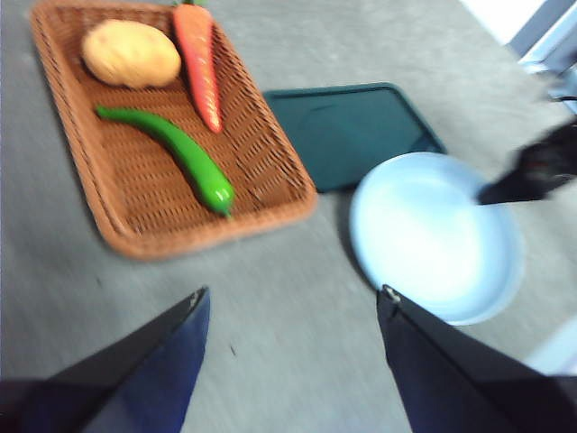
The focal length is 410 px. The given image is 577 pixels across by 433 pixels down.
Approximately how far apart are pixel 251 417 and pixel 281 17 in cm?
58.5

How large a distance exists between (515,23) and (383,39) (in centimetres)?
90.5

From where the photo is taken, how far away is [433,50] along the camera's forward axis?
2.640ft

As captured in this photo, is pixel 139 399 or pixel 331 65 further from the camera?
pixel 331 65

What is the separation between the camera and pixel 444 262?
0.503m

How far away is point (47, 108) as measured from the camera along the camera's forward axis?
1.316ft

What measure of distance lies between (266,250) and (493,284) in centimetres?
28.4

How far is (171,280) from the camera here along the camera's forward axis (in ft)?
1.177

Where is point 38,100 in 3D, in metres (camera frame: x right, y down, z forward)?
(-0.252, -0.114, 0.403)

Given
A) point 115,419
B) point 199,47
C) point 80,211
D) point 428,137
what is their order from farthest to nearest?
point 428,137 > point 199,47 > point 80,211 > point 115,419

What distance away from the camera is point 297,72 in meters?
0.595

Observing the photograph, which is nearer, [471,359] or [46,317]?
[471,359]

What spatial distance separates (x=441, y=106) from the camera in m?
0.701

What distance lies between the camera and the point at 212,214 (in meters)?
0.397

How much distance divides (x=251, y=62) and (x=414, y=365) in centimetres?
53.4

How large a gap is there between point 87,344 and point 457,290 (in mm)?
389

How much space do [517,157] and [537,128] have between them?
0.429m

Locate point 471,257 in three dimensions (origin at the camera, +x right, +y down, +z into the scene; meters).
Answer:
(0.226, 0.052, 0.525)

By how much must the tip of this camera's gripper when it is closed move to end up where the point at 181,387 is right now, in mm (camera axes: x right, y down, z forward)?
(-30, 18, -25)

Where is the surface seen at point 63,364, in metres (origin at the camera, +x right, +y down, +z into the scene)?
(-0.166, 0.106, 0.295)

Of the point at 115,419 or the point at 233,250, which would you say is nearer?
the point at 115,419

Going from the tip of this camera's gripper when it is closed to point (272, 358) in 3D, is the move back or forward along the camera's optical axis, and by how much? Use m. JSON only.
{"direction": "forward", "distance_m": 0.223}

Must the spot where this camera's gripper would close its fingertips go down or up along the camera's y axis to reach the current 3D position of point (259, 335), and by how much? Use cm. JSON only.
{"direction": "down", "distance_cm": 7.8}

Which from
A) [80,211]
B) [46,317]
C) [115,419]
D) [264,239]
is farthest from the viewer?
[264,239]

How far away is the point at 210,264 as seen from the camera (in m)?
0.381

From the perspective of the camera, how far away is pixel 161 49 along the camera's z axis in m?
0.420

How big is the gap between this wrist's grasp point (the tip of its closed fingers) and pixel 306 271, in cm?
28.7
